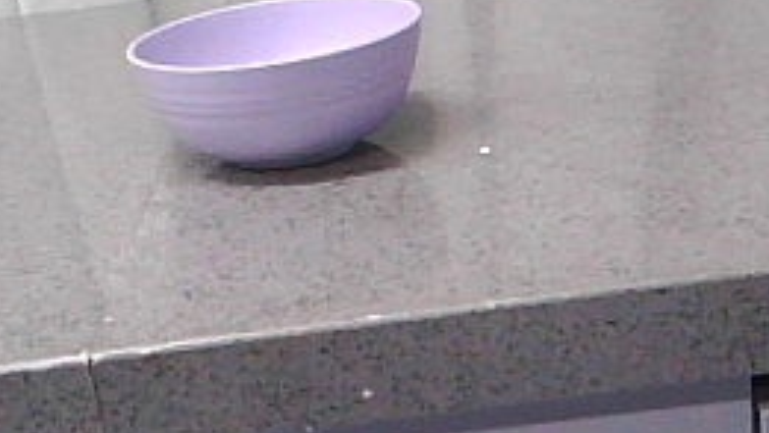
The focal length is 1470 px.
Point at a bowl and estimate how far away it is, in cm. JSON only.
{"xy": [278, 81], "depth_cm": 60.6}
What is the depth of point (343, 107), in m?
0.624
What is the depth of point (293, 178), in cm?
64.6
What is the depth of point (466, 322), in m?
0.493
